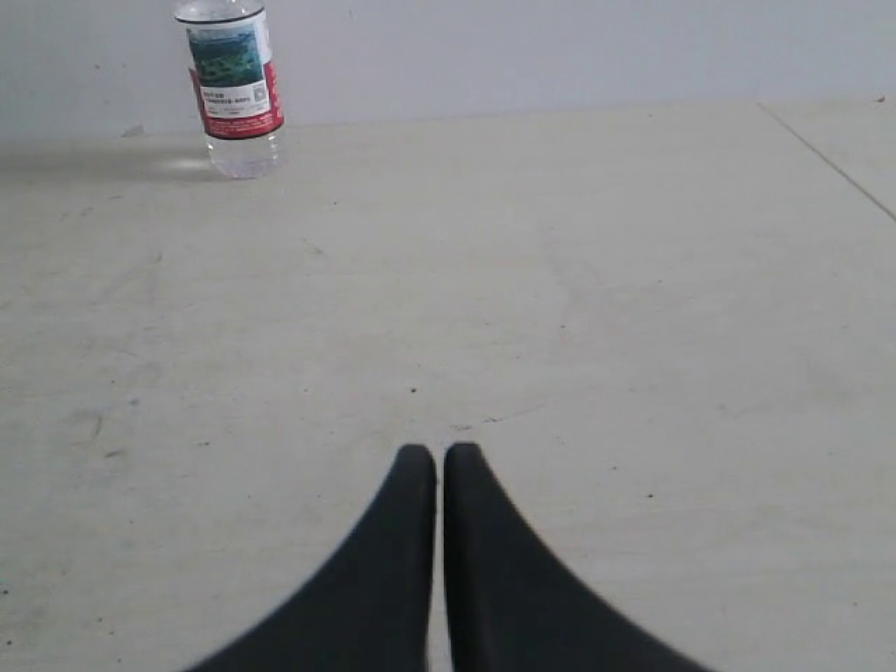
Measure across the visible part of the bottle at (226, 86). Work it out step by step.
Real size ≈ 6.3 cm
Edge pixels: (196, 92), (276, 78)
Size in pixels = sqrt((276 - 196)^2 + (92 - 78)^2) = 81 px
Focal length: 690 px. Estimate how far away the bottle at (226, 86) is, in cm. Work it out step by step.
Depth = focal length * real size / size in pixels = 690 * 6.3 / 81 = 53.7 cm
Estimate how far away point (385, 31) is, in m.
0.623
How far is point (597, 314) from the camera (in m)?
0.424
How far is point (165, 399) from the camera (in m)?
0.374
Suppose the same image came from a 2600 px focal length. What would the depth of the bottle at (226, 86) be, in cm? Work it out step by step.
Depth = focal length * real size / size in pixels = 2600 * 6.3 / 81 = 202.2 cm
